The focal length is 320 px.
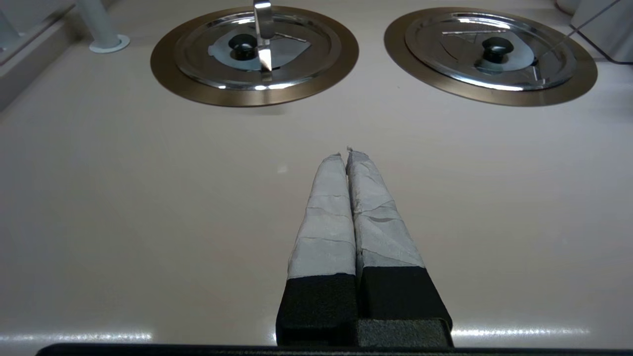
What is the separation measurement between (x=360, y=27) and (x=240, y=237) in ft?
1.385

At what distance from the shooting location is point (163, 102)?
392mm

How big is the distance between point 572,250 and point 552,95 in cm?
23.8

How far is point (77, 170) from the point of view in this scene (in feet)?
1.044

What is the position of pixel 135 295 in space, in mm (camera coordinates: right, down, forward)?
(-133, 85, 237)

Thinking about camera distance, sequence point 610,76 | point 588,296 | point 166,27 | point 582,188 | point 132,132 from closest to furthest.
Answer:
point 588,296, point 582,188, point 132,132, point 610,76, point 166,27

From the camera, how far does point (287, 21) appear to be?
1.756 ft

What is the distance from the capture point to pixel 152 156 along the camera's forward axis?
332 mm

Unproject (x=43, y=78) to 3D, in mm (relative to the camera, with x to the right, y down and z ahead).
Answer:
(-358, -135, 425)

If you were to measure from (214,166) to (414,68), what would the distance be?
0.303 meters

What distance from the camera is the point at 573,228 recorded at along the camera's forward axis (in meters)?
0.277

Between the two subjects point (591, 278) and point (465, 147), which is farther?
point (465, 147)

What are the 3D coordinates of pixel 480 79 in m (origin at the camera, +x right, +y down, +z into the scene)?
(0.218, -0.134, 0.426)

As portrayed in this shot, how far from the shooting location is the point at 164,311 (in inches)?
9.05

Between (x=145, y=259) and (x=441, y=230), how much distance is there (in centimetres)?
24.4

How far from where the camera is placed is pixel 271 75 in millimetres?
423

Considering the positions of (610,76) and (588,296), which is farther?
(610,76)

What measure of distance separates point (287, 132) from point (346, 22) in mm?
294

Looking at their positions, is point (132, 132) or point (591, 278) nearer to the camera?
point (591, 278)

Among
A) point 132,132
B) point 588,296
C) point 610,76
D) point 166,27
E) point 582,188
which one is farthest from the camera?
point 166,27

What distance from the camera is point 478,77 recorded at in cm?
42.9

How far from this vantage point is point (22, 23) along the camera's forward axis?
0.482 m

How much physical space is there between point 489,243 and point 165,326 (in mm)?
258
